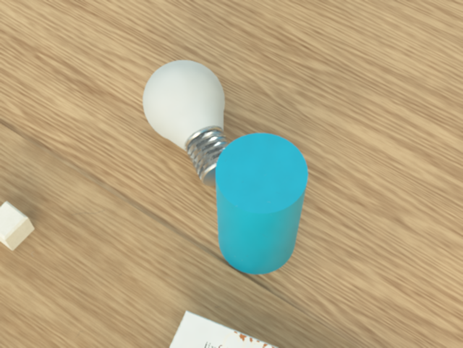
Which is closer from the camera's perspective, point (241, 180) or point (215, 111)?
point (241, 180)

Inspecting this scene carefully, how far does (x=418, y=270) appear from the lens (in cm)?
40.2

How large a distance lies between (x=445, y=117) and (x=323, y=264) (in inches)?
5.30

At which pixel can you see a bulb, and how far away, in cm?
(189, 112), 40.5 cm

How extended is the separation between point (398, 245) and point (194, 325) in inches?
5.26

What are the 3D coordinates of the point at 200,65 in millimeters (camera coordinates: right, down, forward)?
(-19, -66, 420)

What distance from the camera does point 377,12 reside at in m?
0.50

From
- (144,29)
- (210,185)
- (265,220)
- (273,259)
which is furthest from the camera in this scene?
(144,29)

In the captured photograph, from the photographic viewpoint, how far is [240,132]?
449 mm

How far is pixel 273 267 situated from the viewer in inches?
15.59

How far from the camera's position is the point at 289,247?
386mm

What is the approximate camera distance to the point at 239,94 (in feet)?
1.52

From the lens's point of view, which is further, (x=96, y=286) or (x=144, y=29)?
(x=144, y=29)

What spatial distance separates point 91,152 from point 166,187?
0.06 meters

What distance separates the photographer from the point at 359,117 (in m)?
0.46

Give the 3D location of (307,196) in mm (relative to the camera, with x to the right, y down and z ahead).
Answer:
(47, 14, 426)

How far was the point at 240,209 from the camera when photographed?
33.4 centimetres

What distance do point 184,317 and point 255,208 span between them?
0.07 metres
